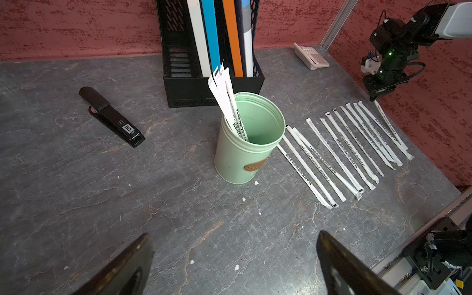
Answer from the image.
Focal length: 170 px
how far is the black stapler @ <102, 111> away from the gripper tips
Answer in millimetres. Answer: Roughly 388 mm.
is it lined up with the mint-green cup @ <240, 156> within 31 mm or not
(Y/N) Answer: N.
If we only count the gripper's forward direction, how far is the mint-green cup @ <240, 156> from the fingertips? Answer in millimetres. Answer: Roughly 174 mm.
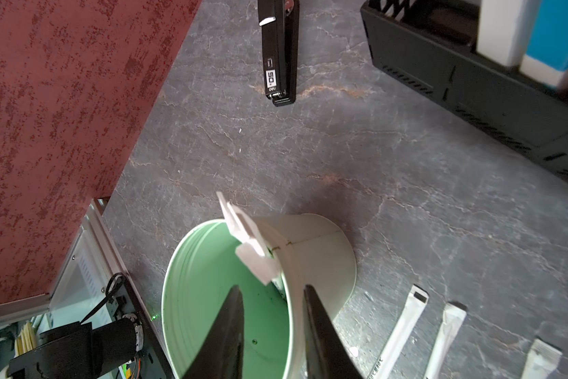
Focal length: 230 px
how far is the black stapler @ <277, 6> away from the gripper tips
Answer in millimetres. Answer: Roughly 304 mm.
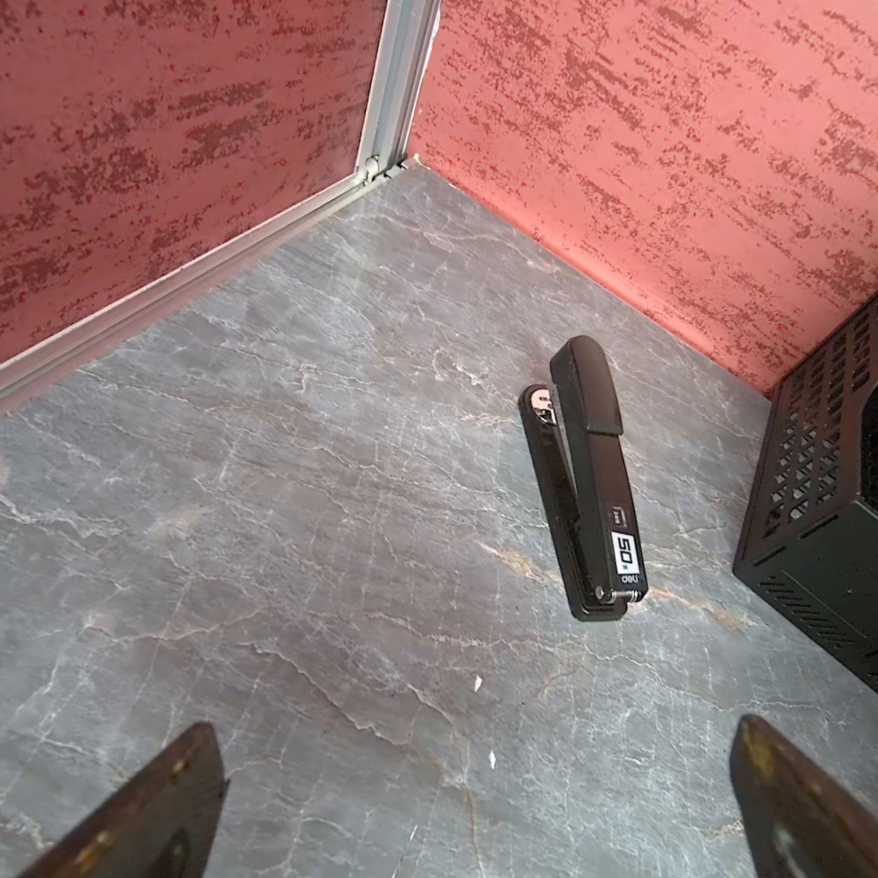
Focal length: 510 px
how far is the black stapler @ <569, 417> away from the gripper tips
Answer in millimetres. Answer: Roughly 214 mm.
